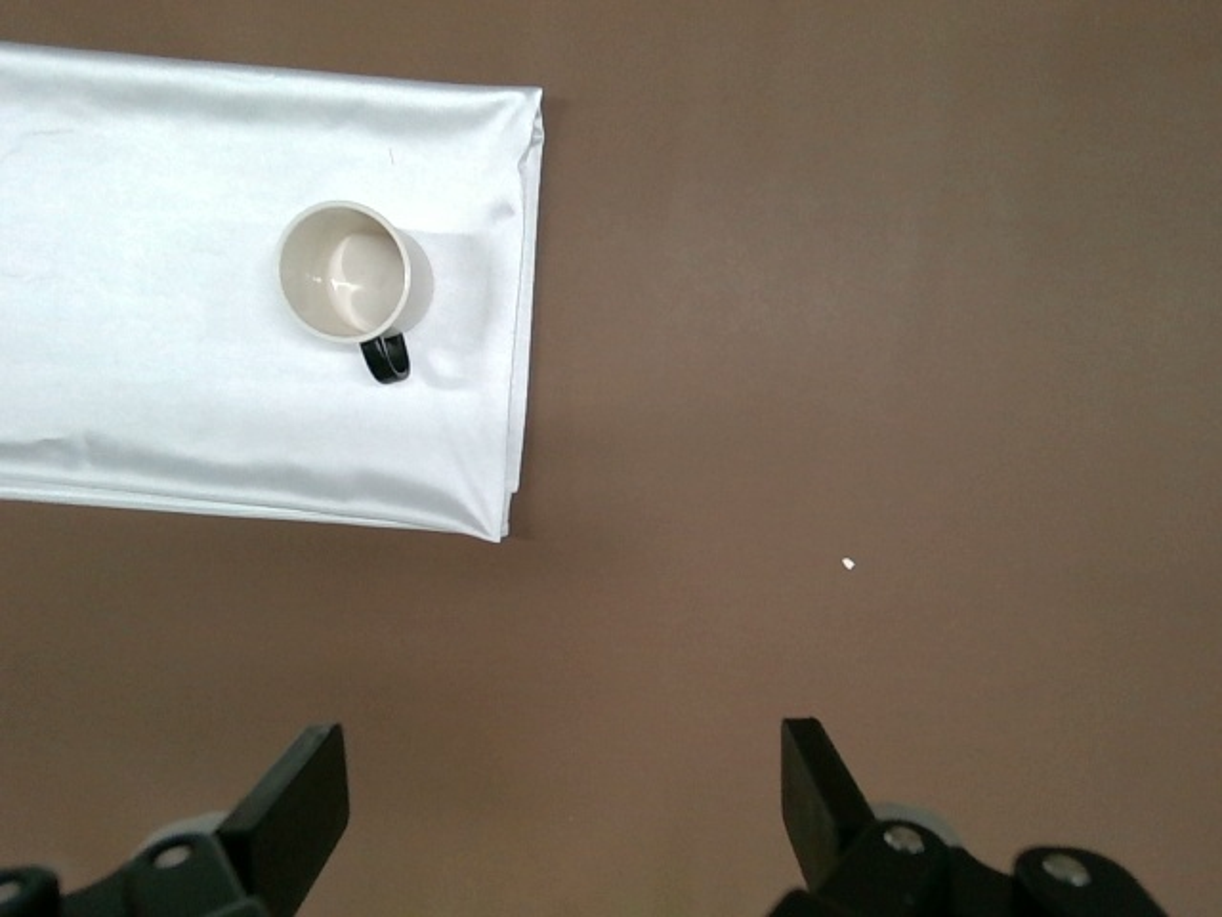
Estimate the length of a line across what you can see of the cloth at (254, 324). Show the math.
True size ≈ 35.1 cm
Opposite edges: (238, 514), (276, 69)
Size in the image = √((276 - 238)² + (514 - 69)²) = 447 px
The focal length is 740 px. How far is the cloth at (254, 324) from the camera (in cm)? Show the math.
Depth = focal length × true size / size in the image = 740 × 35.1 / 447 = 58.1 cm
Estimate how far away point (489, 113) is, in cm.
55.9
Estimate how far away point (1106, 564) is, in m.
0.619
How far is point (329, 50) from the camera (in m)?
0.562
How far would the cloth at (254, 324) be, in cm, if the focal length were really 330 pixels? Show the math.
Depth = focal length × true size / size in the image = 330 × 35.1 / 447 = 25.9 cm
